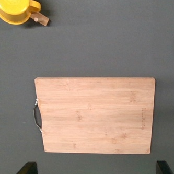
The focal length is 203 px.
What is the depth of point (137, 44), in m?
0.528
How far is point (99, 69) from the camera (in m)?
0.554
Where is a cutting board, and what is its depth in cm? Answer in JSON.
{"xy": [95, 115], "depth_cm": 58.5}
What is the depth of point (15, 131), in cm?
62.9
